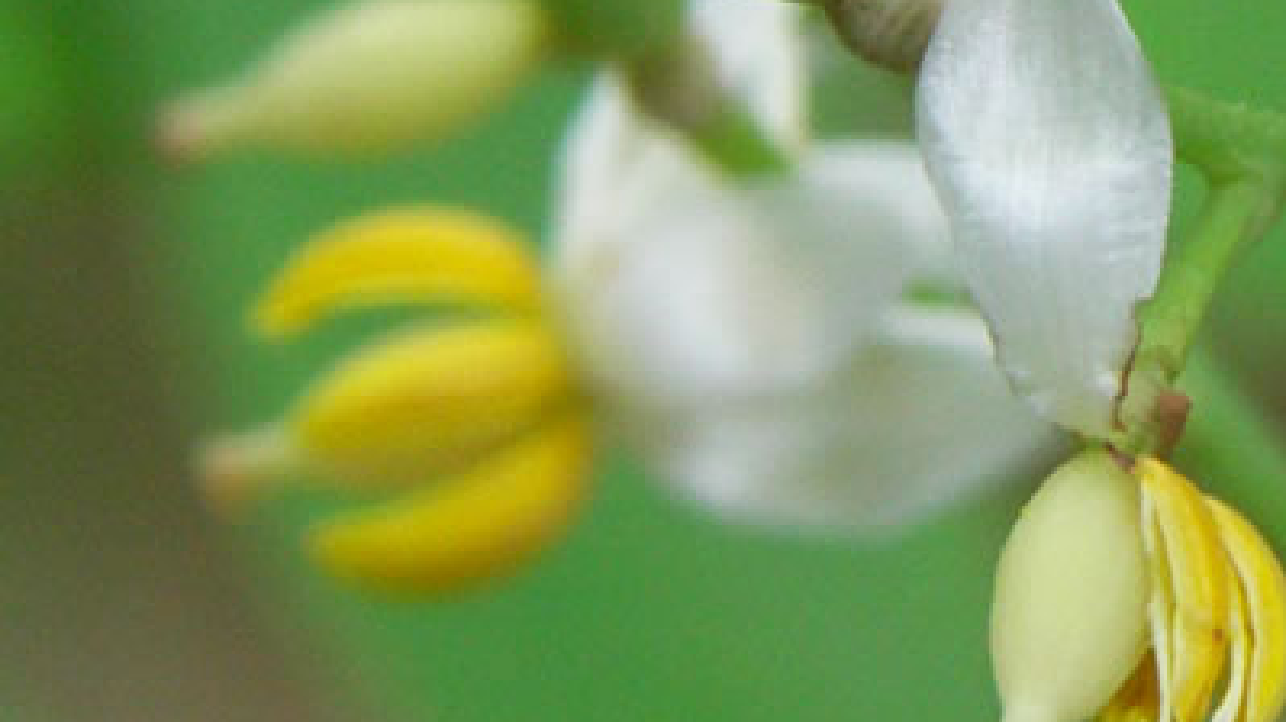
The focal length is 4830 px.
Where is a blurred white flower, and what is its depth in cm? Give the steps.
Position in the image: (636, 352)
Edges: (211, 443), (971, 314)
Apparent size = sqrt((971 - 211)^2 + (443 - 314)^2) = 771 px
True size ≈ 1.1 cm
Distance = focal length * true size / apparent size = 4830 * 1.1 / 771 = 6.9 cm
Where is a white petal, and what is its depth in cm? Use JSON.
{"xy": [1045, 159], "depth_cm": 5.4}
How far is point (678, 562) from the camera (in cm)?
8.9
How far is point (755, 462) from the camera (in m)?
0.072
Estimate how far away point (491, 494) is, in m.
0.071
